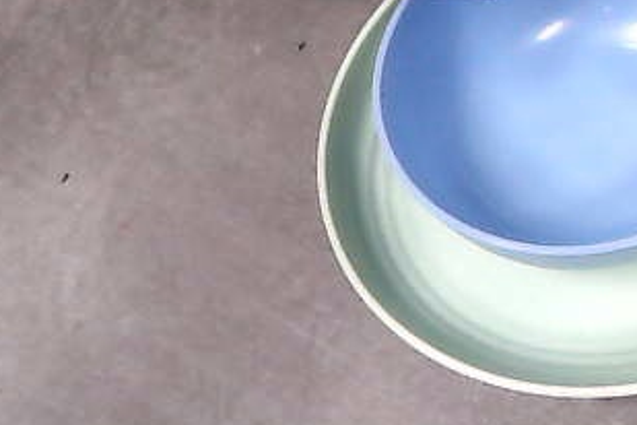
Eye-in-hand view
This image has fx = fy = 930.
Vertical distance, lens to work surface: 31.5 centimeters.
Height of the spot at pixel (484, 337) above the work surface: 0.0 centimeters.
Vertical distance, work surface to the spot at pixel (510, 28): 1.6 centimeters.
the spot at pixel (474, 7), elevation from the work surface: 3.1 centimeters.
